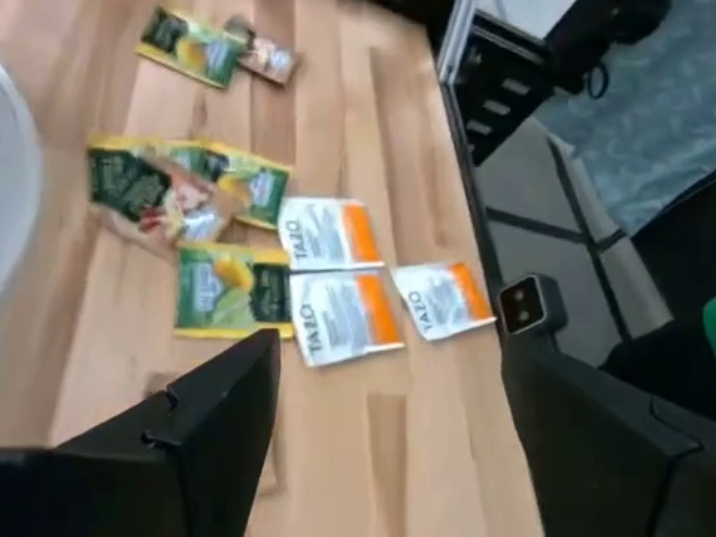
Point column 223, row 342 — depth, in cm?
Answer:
Close to 30.3 centimeters.
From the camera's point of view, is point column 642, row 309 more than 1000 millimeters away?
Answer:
Yes.
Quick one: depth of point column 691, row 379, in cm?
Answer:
Roughly 54.4 centimeters from the viewpoint.
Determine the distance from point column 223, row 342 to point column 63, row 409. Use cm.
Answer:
Just about 9.2 centimeters.
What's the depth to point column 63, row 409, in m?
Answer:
Approximately 0.247 meters.
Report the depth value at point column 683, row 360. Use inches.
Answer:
21.9 inches from the camera.
